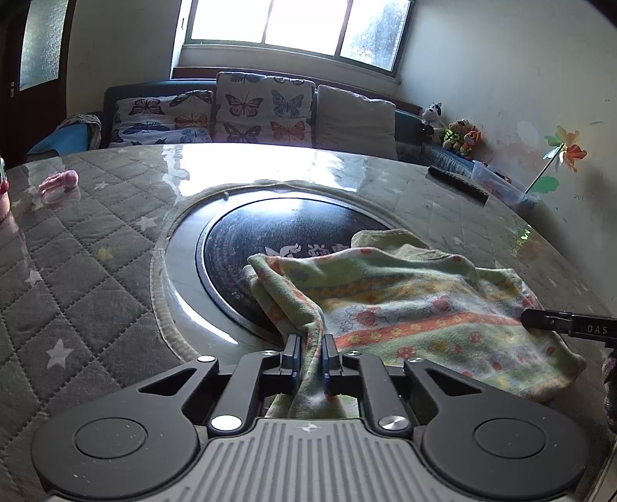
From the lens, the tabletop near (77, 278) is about 0.181 m away.
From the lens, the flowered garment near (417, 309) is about 0.202 m away.
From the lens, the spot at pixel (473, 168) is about 1.596 m away.
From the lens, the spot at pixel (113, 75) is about 1.166 m away.
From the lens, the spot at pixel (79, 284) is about 0.176 m away.
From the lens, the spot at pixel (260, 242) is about 0.276 m away.
